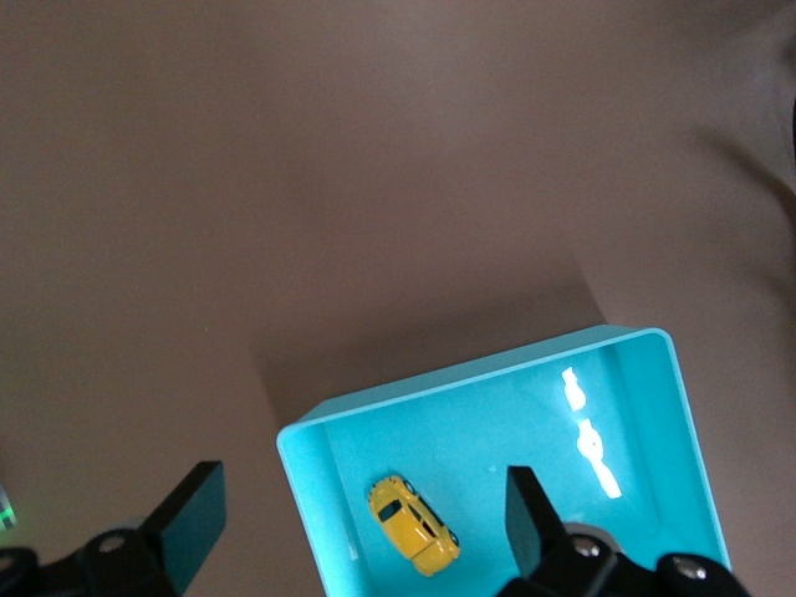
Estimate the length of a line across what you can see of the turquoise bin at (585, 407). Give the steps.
True size ≈ 32.1 cm
Opposite edges: (309, 538), (695, 437)
Size in pixels = √((695 − 309)² + (538 − 437)²) = 399 px
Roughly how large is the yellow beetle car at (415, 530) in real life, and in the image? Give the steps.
True size ≈ 10.4 cm
Opposite edges: (375, 483), (446, 565)
Size in pixels = √((446 − 375)² + (565 − 483)²) = 108 px
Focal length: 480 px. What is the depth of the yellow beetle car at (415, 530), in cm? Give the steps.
Depth = focal length × true size ÷ size in pixels = 480 × 10.4 ÷ 108 = 46.2 cm
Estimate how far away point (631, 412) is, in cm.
47.1
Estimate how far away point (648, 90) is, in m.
0.443
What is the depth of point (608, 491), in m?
0.480
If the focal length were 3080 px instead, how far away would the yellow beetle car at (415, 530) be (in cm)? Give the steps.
Depth = focal length × true size ÷ size in pixels = 3080 × 10.4 ÷ 108 = 296.6 cm
